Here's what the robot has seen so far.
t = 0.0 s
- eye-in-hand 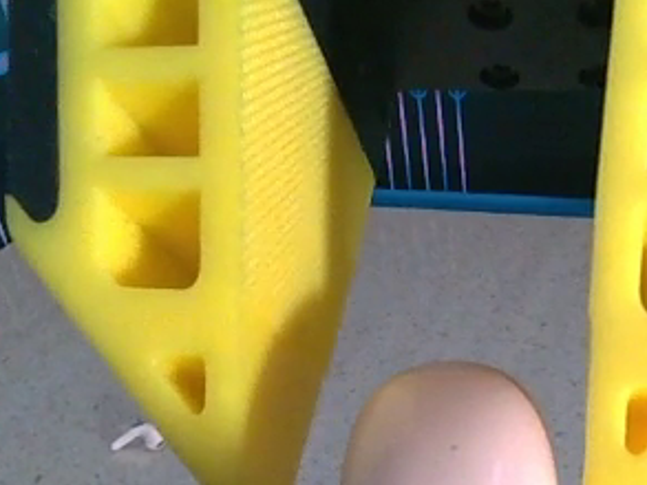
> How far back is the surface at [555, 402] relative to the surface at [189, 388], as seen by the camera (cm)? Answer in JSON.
{"answer_cm": 38.0}
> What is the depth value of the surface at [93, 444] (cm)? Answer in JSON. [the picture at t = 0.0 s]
{"answer_cm": 50.7}
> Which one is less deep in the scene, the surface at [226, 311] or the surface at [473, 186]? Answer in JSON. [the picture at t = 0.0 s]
{"answer": "surface at [226, 311]"}
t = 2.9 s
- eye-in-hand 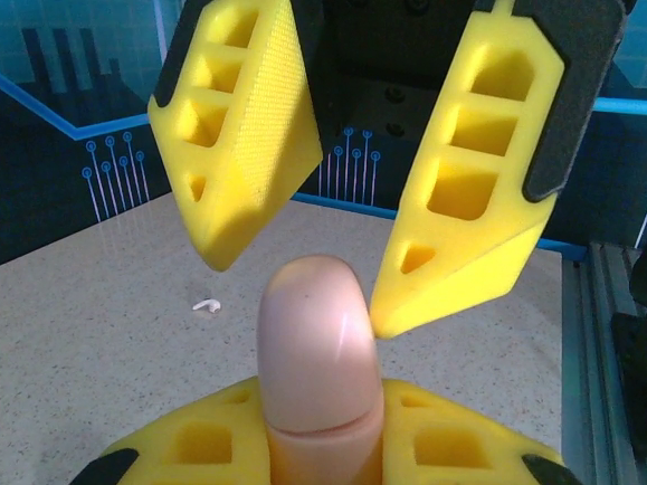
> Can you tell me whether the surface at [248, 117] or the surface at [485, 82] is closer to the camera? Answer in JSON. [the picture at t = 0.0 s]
{"answer": "surface at [248, 117]"}
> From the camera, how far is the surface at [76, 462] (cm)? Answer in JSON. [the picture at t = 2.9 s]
{"answer_cm": 33.0}
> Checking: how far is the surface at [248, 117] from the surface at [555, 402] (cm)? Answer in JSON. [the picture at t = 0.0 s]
{"answer_cm": 41.7}
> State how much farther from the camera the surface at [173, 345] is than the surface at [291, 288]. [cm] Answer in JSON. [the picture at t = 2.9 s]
{"answer_cm": 38.2}
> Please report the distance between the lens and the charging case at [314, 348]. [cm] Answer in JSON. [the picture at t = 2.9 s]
{"answer_cm": 6.5}
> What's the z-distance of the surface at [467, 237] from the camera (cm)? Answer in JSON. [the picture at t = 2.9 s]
{"answer_cm": 7.5}
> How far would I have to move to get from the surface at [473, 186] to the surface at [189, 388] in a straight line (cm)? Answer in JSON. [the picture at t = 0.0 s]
{"answer_cm": 72.8}
